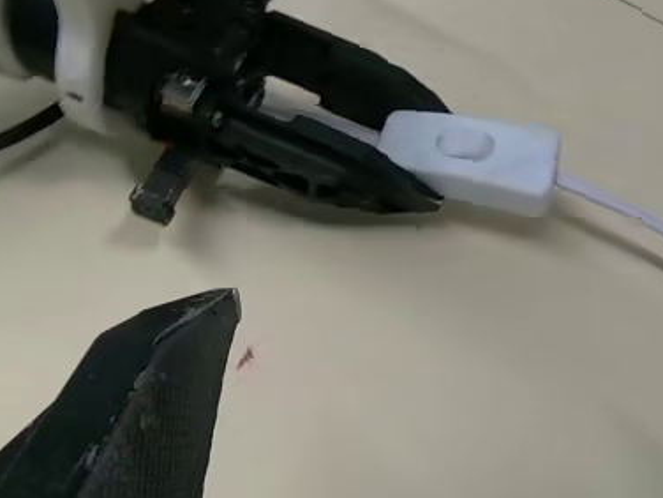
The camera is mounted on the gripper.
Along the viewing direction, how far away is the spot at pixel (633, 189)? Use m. 0.237 m
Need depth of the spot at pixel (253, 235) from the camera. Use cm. 23.5 cm
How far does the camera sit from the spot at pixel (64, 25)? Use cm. 20.5 cm
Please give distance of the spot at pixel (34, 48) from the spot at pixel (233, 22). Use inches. 2.5 in
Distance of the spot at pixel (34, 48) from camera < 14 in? Yes
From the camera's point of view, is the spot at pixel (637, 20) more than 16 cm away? Yes
